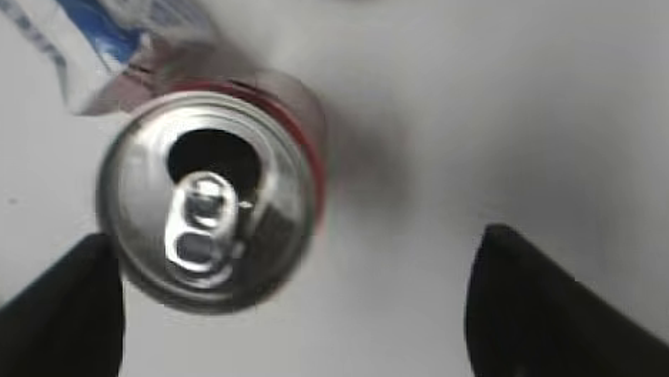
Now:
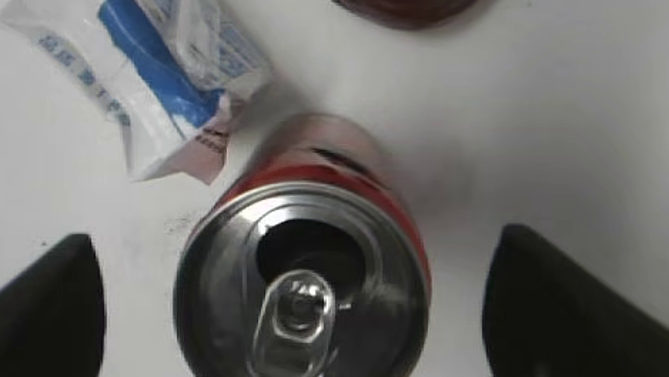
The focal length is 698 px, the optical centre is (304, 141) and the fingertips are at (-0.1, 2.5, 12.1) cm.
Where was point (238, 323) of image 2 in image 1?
[152, 219]
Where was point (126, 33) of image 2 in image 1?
out of view
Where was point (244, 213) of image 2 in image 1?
[155, 122]
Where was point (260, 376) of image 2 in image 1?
[171, 264]
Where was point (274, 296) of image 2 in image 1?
[181, 194]
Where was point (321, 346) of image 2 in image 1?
[225, 238]
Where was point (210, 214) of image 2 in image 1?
[125, 124]
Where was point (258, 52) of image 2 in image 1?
[203, 14]
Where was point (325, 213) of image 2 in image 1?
[228, 123]
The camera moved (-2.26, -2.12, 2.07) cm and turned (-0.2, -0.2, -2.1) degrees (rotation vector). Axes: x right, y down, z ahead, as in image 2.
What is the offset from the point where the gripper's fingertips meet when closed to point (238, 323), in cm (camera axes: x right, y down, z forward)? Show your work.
Same point in image 1: (152, 219)
Lens distortion: small
With the camera's turn undone = (152, 219) rotated by (0.2, 0.2, 2.1) degrees = (152, 211)
Shift in y = 211 − 323 = -112 px
Pixels from centre = 211 − 141 = 70 px
Depth = (focal length × move down − pixels from centre × move ahead) / shift = (698 × (-2.12) − 70 × 2.07) / (-112) = (-1479.76 − 144.9) / (-112) = -1624.66 / (-112) = 14.5 cm
Right of the camera = (x − centre x) × depth / focal length = (238 − 304) × 14.5 / 698 = -1.4 cm
Down from the camera = (y − centre y) × depth / focal length = (323 − 141) × 14.5 / 698 = 3.8 cm
From the fingertips = (right, down, depth) − fingertips = (-1.4, 3.8, 14.5) − (-0.1, 2.5, 12.1) = (-1.3, 1.3, 2.4) cm
Between the fingers? no
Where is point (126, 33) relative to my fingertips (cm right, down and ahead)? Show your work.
Same point in image 1: out of view, so can't triangulate
Depth ≈ 17.6 cm
Right of the camera = (x − centre x) × depth / focal length = (126 − 304) × 17.6 / 698 = -4.5 cm
Down from the camera = (y − centre y) × depth / focal length = (33 − 141) × 17.6 / 698 = -2.7 cm
From the fingertips = (right, down, depth) − fingertips = (-4.5, -2.7, 17.6) − (-0.1, 2.5, 12.1) = (-4.4, -5.2, 5.5) cm
Between the fingers? no
